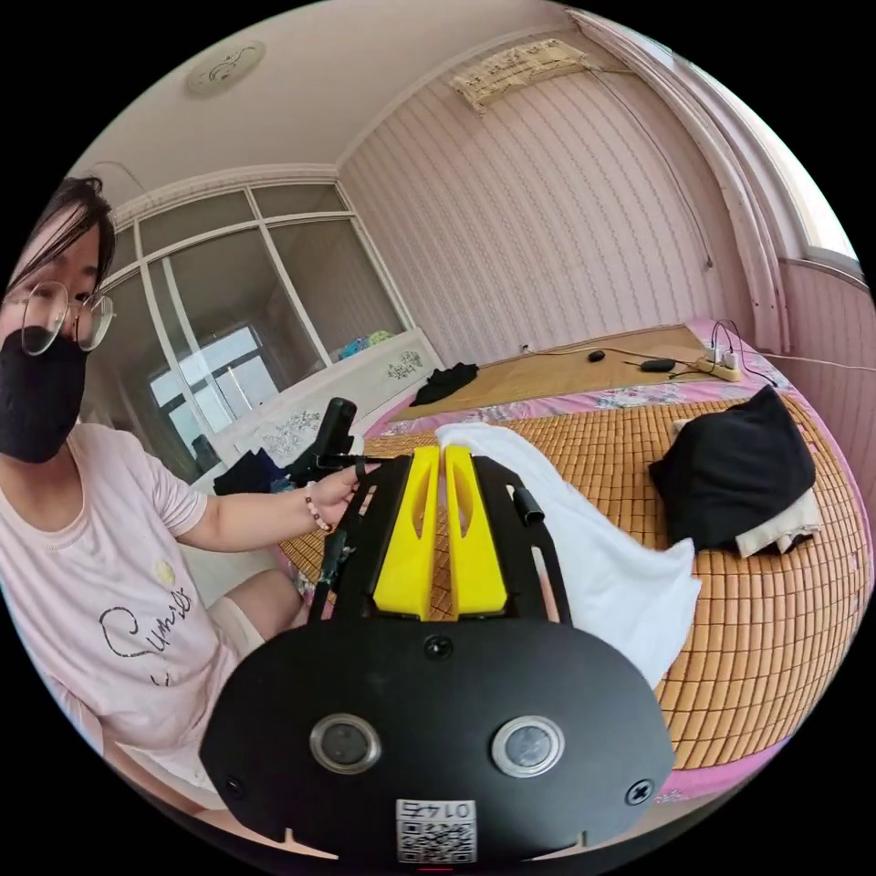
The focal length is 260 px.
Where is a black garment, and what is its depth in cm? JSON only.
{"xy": [443, 384], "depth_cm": 187.0}
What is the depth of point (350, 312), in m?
2.148
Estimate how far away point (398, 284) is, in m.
2.008
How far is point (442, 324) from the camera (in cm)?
205.2
